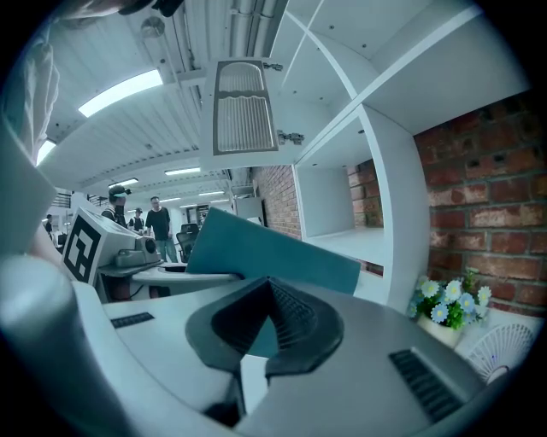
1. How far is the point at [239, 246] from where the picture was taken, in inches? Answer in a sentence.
Seen from the camera, the point at [239, 246] lies at a depth of 5.1 in.
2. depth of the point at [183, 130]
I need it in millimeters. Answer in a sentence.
The camera sees the point at [183, 130] at a depth of 1874 mm.
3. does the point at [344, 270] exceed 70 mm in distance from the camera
Yes.
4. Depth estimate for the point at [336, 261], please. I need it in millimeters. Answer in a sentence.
From where the picture was taken, the point at [336, 261] is about 148 mm away.
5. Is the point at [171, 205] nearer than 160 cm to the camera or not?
No.
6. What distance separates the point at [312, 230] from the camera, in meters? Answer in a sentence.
The point at [312, 230] is at a depth of 0.410 m.
